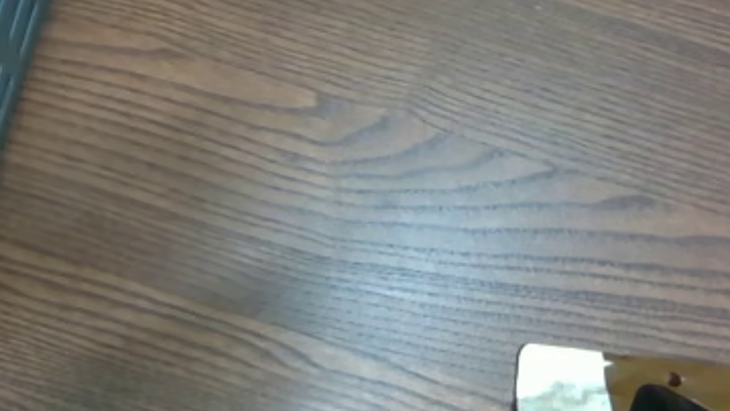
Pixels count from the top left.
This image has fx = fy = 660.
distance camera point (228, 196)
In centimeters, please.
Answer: 34.0 centimeters.
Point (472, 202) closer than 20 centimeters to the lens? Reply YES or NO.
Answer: NO.
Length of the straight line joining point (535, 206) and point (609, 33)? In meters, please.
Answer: 0.108 meters.
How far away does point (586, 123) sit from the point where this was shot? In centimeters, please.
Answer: 38.1 centimeters.
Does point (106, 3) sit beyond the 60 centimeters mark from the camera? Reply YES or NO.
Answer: NO.
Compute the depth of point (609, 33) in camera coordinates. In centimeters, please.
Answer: 38.9 centimeters.
